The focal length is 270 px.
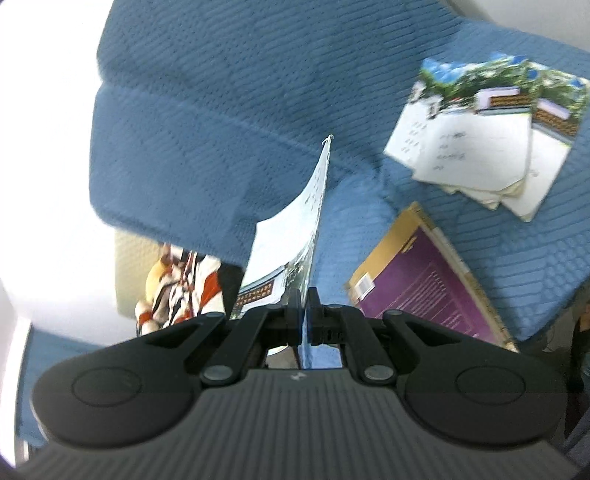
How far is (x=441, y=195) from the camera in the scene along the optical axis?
0.299 meters

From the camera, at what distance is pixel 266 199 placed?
51.5 centimetres

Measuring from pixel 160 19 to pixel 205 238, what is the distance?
426 mm

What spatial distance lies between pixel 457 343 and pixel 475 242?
245 millimetres

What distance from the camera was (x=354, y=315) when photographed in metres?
0.090

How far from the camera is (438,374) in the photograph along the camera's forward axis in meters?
0.051

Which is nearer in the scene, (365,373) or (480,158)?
(365,373)

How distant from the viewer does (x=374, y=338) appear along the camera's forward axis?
0.072m

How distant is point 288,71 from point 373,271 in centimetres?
31.6

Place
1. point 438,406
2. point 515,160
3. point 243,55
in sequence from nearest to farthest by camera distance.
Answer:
point 438,406 → point 515,160 → point 243,55

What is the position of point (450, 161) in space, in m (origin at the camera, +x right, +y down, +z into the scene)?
(0.197, -0.089, 0.288)

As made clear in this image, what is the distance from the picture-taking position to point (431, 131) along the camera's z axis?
0.318 m

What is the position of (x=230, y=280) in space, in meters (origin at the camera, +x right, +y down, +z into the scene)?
(-0.154, 0.122, 0.669)

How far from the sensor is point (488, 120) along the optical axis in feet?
0.773

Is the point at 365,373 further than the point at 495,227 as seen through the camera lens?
No

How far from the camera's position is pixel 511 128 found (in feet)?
0.682

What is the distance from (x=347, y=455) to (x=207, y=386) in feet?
0.114
